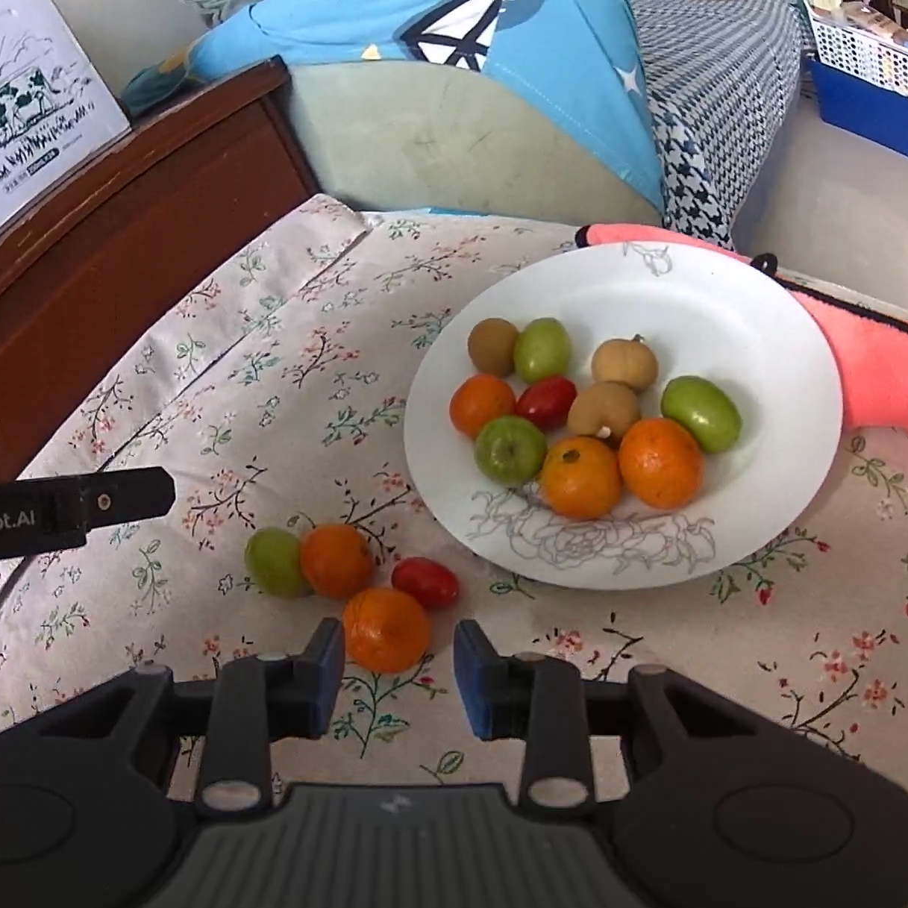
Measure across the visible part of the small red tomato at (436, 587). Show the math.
Real size ≈ 2.8 cm
Opposite edges: (398, 562), (457, 602)
Size in the image = √((457 − 398)² + (602 − 562)²) = 71 px
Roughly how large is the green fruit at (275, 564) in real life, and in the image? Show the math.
Real size ≈ 3.2 cm
Opposite edges: (266, 528), (284, 598)
Size in the image = √((284 − 266)² + (598 − 528)²) = 72 px
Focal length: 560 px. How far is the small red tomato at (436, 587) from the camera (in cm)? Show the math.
Depth = focal length × real size / size in the image = 560 × 2.8 / 71 = 22.1 cm
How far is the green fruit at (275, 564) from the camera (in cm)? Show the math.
Depth = focal length × real size / size in the image = 560 × 3.2 / 72 = 24.9 cm
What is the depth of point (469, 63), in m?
0.291
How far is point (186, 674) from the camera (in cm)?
24.2
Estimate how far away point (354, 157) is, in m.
0.439
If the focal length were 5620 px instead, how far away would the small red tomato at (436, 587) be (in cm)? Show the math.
Depth = focal length × real size / size in the image = 5620 × 2.8 / 71 = 221.6 cm
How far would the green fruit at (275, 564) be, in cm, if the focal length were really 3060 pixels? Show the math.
Depth = focal length × real size / size in the image = 3060 × 3.2 / 72 = 136.0 cm
